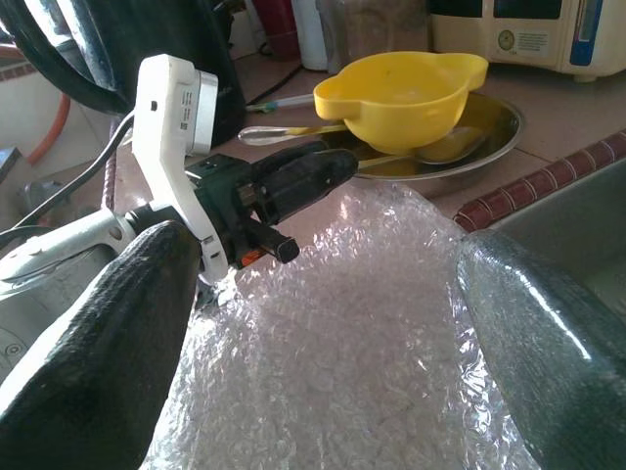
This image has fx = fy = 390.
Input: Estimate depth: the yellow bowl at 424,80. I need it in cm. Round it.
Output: 33 centimeters
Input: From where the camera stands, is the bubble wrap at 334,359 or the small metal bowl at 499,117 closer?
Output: The bubble wrap
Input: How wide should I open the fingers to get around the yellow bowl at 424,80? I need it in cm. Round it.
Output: 11 centimeters
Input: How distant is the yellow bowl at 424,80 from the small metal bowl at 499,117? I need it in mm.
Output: 68 millimeters
